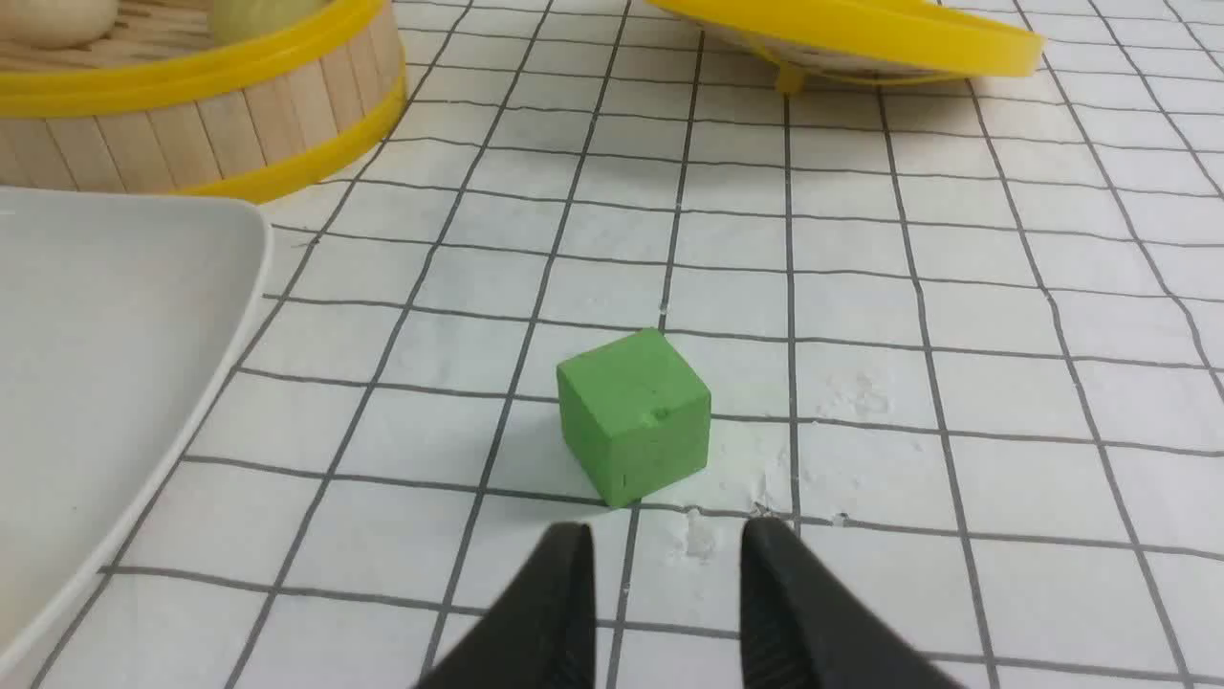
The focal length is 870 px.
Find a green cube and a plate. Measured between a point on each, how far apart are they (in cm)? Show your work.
Green cube: at (636, 413), depth ≈ 24.2 cm
Plate: at (97, 336), depth ≈ 30.6 cm
Offset across the image ≈ 19.1 cm
Depth offset = 30.6 - 24.2 = 6.4 cm
Distance = √(offset across the image² + depth offset²) = √(19.1² + 6.4²) = 20.1 cm
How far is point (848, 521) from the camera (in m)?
0.26
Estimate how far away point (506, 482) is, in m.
0.27
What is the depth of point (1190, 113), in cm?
43.5
